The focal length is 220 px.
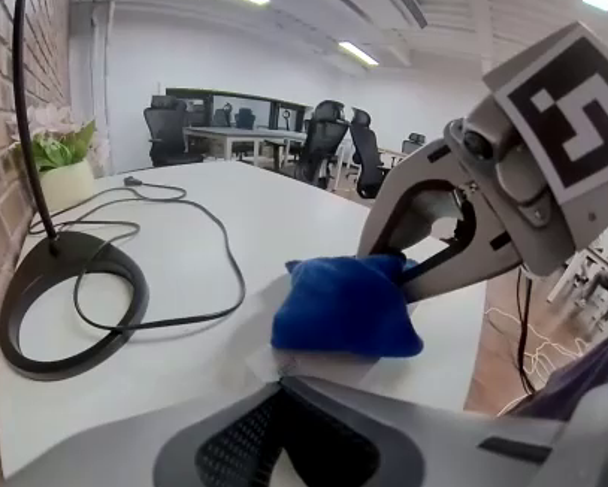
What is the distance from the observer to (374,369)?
0.502 feet

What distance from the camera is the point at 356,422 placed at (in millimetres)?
57

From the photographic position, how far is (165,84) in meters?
2.669

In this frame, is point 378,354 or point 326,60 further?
point 326,60

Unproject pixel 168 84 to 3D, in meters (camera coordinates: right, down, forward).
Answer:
(-1.956, -2.467, 2.700)

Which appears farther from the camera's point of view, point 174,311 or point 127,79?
point 127,79

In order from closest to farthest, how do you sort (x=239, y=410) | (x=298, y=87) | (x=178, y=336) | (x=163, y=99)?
1. (x=239, y=410)
2. (x=178, y=336)
3. (x=163, y=99)
4. (x=298, y=87)

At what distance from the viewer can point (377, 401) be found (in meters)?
0.072

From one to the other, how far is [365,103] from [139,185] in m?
5.560

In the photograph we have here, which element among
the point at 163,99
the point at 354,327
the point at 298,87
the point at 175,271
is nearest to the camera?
the point at 354,327

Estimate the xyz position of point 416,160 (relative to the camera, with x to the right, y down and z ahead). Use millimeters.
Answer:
(76, -57, 145)

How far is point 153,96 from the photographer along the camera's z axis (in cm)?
207.4

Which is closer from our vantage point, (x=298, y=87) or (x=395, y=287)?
(x=395, y=287)

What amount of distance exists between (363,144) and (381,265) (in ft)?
7.310

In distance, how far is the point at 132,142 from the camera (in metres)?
2.641

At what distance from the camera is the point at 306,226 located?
0.357 metres

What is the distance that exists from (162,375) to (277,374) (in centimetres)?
7.8

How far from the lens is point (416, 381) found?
14.8cm

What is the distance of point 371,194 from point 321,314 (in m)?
2.199

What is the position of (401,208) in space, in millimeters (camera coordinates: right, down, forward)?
(67, -25, 153)

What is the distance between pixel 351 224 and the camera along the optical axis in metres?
0.399

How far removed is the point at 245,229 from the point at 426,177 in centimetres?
23.9

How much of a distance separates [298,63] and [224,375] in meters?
5.435
